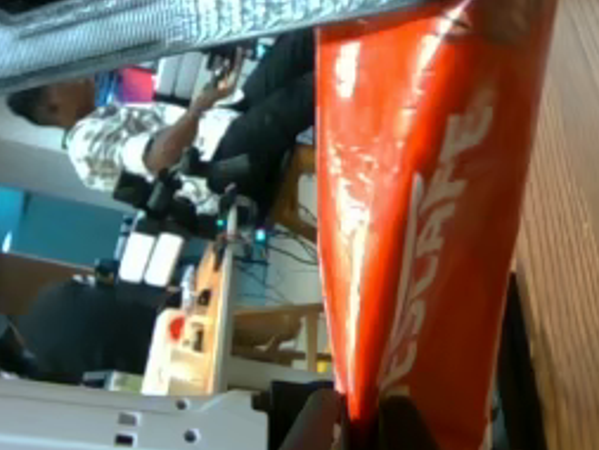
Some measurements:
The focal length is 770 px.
Could you estimate how far point <363, 259> is from the camera?
1) 0.16 m 2) 0.08 m 3) 0.11 m
2)
In this image, which is closer: point <174, 351> or point <10, 382>?
1) point <174, 351> 2) point <10, 382>
2)
What's the camera depth reading for point <181, 223>?
1) 1.85 m 2) 1.23 m
1)
Camera distance of point <446, 344>?
1) 0.09 m 2) 0.38 m 3) 0.79 m 4) 0.18 m
1)
Is the distance from the camera to point <88, 228> greater than the distance to point <190, 126>?
1) No 2) Yes
2)
What is the true 3D distance from point <88, 228> to point <10, 382>?
1) 4.05 m 2) 1.24 m 3) 0.69 m 4) 2.25 m
1)
